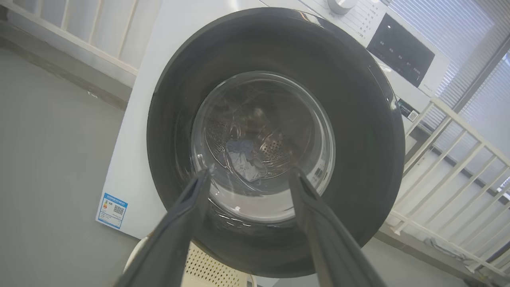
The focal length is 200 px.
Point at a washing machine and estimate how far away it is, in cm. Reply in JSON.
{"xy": [215, 101], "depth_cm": 42.3}
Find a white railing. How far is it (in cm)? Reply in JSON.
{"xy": [468, 246], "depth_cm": 135.0}
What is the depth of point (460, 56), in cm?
101.6
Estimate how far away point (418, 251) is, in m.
1.307
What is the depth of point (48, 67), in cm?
100.2
